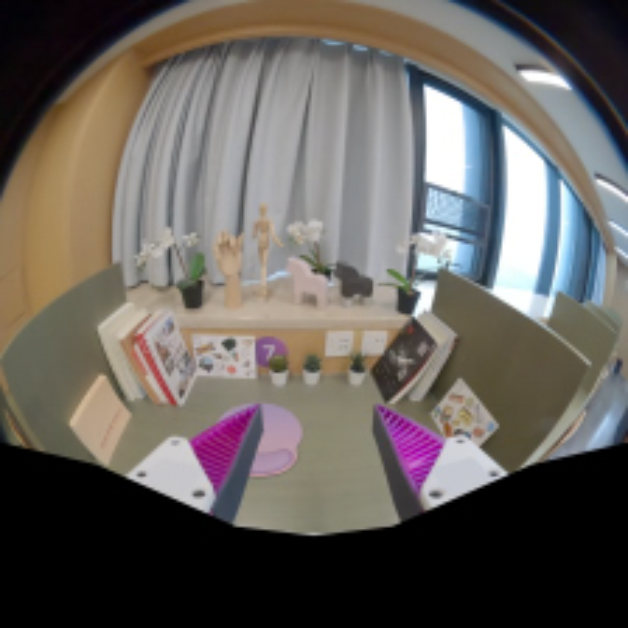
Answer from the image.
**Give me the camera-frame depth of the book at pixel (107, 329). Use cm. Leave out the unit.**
50.9

